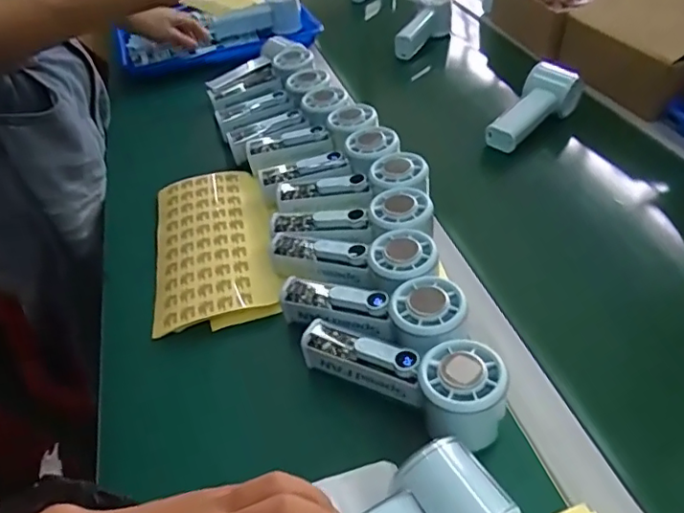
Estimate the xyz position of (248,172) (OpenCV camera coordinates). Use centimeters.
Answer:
(-10.9, -9.8, 64.7)

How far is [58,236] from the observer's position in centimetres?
60.0

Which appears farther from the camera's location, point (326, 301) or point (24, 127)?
point (24, 127)

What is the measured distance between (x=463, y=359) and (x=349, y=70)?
123.0cm

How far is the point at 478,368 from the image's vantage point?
36.6 centimetres

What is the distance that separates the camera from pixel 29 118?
0.548 metres

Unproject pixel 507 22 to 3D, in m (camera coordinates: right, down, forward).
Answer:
(0.273, -0.387, 0.916)

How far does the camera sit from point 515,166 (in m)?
0.774

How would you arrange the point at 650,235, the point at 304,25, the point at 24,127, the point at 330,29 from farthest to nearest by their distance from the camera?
the point at 330,29 → the point at 304,25 → the point at 650,235 → the point at 24,127

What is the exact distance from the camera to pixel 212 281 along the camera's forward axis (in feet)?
1.668

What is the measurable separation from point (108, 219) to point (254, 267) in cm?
25.0

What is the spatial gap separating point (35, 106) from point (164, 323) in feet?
0.871

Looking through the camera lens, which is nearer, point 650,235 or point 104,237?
point 104,237

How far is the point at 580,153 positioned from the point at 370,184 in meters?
0.373

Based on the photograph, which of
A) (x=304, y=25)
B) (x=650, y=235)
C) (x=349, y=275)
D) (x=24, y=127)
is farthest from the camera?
(x=304, y=25)

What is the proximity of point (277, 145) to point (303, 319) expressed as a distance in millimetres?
252

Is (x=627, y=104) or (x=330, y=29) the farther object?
(x=330, y=29)

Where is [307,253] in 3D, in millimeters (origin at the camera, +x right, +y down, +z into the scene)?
(-31, -3, 501)

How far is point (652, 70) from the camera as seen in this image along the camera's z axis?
66.2 cm

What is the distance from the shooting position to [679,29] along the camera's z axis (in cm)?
71.2

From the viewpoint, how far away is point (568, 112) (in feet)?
2.371

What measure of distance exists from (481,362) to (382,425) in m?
0.182

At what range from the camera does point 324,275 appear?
1.643 feet
